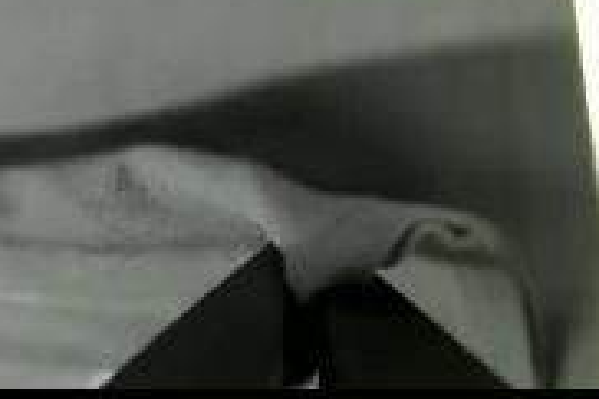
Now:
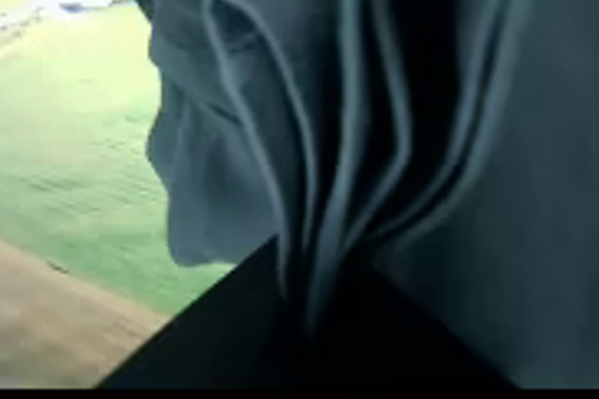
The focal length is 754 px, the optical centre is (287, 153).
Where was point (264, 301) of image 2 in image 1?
on the gripper
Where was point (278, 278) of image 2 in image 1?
on the gripper
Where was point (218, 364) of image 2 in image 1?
on the gripper
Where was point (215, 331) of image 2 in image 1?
on the gripper
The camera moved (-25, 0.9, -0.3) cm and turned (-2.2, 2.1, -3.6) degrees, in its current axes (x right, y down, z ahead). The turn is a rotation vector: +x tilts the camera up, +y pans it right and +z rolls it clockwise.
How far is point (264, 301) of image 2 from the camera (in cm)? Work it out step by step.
In image 1: it moves with the camera, so can't triangulate
Depth ~ 12.6 cm
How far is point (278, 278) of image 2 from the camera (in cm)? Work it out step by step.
In image 1: it moves with the camera, so can't triangulate
Depth ~ 13.6 cm
